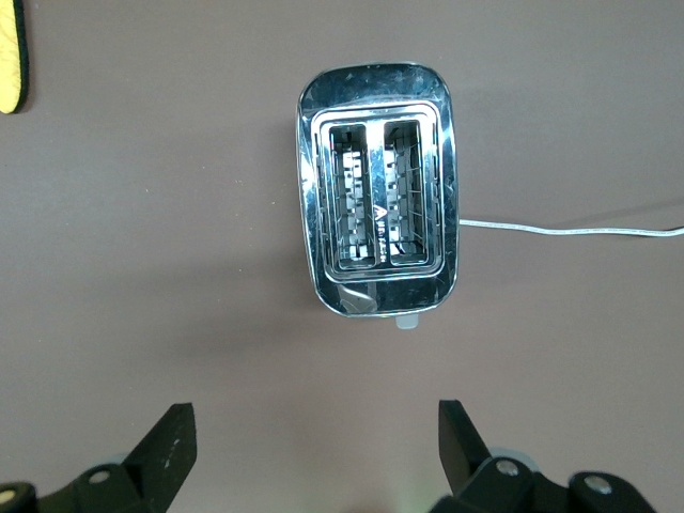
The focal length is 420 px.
The estimated depth of the point at [485, 322] from the camera is 609 millimeters.
Measured point to point, the point at [271, 378] and the point at [197, 333] are 132 millimeters apart.
Ranking the point at [197, 333] and the point at [522, 477] by depth, the farther comes out as the point at [197, 333].
The camera sees the point at [203, 471] at a depth of 659 millimeters.
The estimated depth of the point at [488, 402] from the camera is 630 millimeters.
The camera depth at the point at [271, 378] is 631 millimeters.
